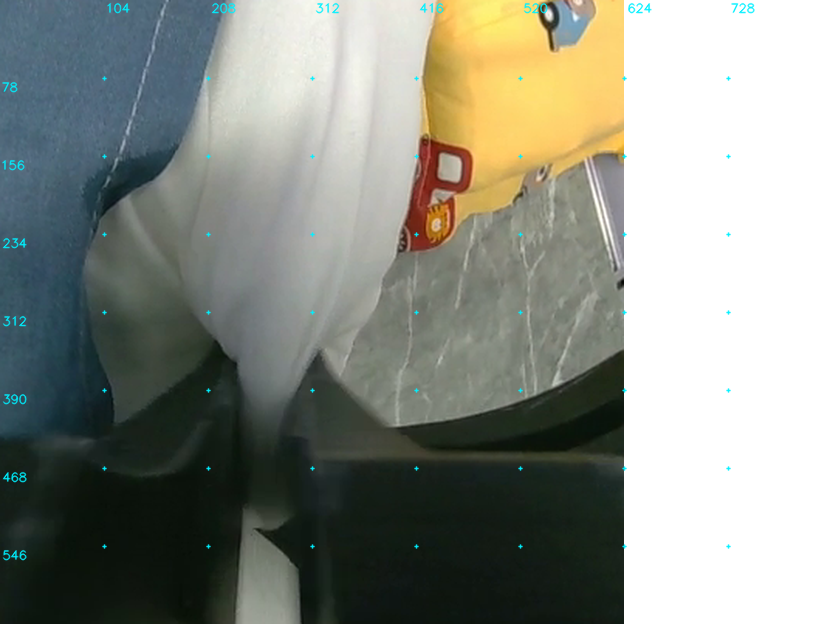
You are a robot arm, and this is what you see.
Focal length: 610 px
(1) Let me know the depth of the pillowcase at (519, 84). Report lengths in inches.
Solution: The pillowcase at (519, 84) lies at roughly 14.6 inches from the camera.
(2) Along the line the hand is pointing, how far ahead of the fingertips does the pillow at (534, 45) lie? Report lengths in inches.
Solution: The approach depth from the fingertips to the pillow at (534, 45) is about 10.2 inches.
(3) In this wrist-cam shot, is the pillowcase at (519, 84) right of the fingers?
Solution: yes
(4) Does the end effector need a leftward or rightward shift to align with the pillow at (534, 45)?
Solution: Horizontally, the pillow at (534, 45) is offset from the gripper to the right.
